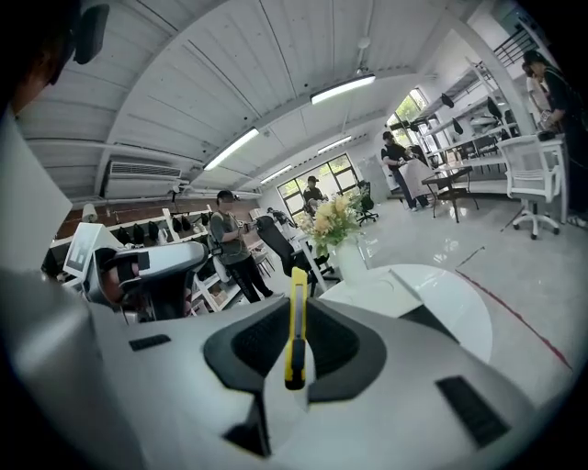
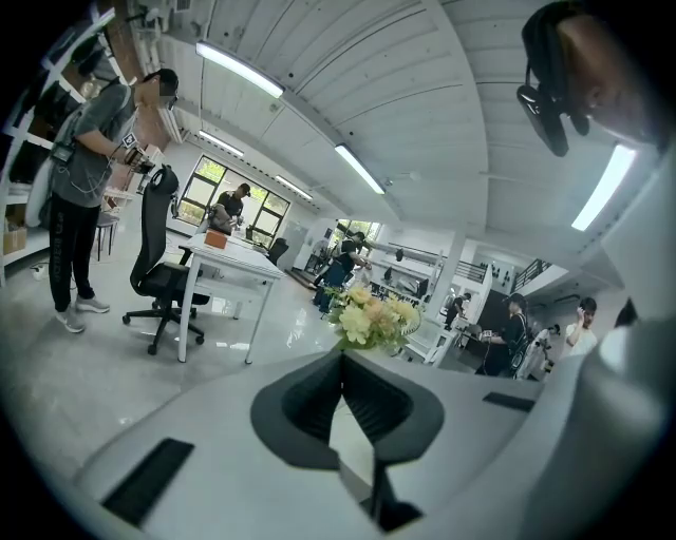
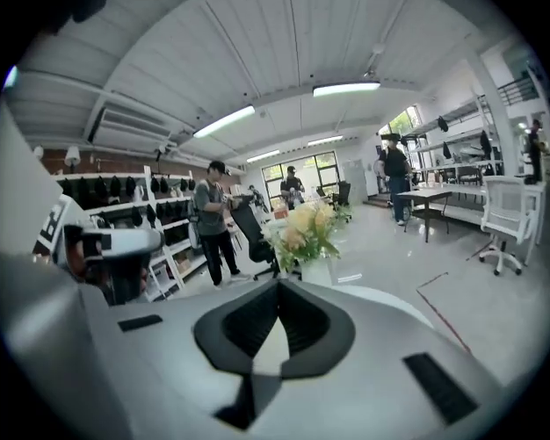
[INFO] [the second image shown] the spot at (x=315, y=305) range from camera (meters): 3.39
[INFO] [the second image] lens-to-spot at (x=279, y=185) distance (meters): 4.32
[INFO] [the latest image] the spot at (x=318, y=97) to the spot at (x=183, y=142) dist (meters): 3.01
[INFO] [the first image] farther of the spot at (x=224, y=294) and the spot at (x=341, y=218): spot at (x=224, y=294)
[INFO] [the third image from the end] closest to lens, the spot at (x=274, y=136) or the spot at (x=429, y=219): spot at (x=429, y=219)
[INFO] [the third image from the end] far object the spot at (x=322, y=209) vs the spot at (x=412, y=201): spot at (x=412, y=201)
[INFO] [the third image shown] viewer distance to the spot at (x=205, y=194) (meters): 1.42
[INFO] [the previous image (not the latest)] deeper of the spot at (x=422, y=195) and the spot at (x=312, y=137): spot at (x=422, y=195)
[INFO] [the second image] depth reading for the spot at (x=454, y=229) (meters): 2.78
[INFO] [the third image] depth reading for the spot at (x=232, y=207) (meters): 1.38
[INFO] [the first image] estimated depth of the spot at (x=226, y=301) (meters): 2.09
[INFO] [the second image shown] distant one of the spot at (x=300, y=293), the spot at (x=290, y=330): spot at (x=300, y=293)
